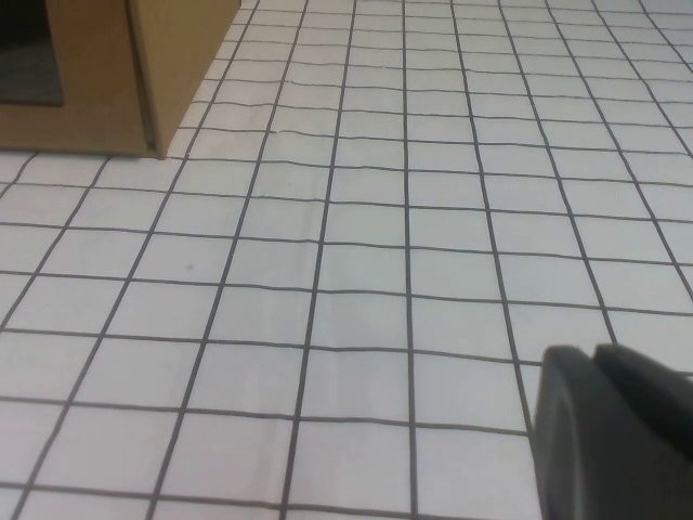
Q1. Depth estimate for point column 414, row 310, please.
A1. Point column 414, row 310 sits about 337mm away.

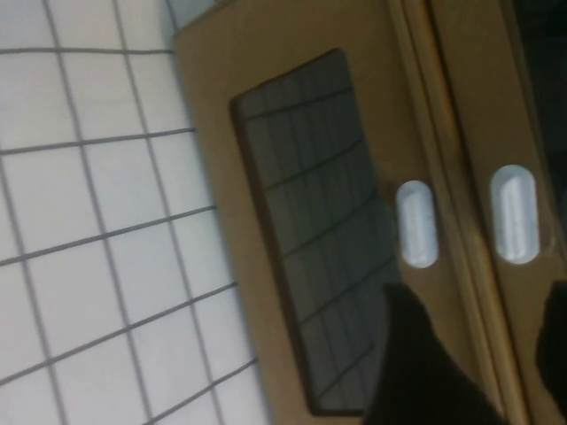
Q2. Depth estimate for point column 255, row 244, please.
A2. Point column 255, row 244 sits about 317mm away.

